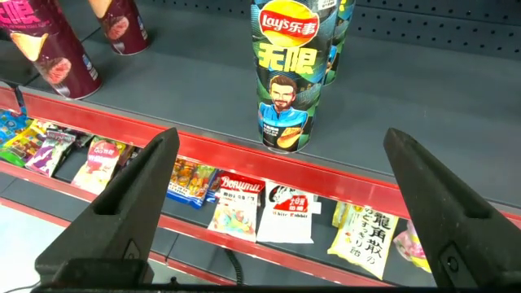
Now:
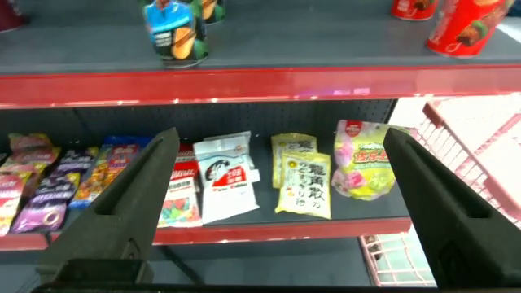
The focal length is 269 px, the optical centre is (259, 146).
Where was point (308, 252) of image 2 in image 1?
hidden
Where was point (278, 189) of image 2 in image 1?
[336, 228]
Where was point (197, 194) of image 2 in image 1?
[257, 211]
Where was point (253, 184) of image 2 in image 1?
[313, 216]
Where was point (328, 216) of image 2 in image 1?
[380, 276]
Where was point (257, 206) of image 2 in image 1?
[311, 241]
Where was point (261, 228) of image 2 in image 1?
[309, 263]
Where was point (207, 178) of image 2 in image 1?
[271, 199]
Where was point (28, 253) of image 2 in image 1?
hidden
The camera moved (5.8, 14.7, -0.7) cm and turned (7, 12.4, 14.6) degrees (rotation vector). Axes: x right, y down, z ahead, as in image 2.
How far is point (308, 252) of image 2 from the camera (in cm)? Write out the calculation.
Same point in image 1: hidden, so can't triangulate
Depth: about 100.2 cm
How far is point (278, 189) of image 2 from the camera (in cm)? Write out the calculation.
Same point in image 1: (336, 228)
Lens distortion: small
Without the rotation = (336, 228) rotated by (-7, -12.4, -14.6) degrees = (300, 245)
Parallax in y = 245 - 189 = 56 px
Pixels from centre = 245 - 146 = 99 px
Depth = (focal length * move down - pixels from centre * move ahead) / parallax = (269 * 14.7 - 99 * (-0.7)) / 56 = (3954.3 - (-69.3)) / 56 = 4023.6 / 56 = 71.8 cm
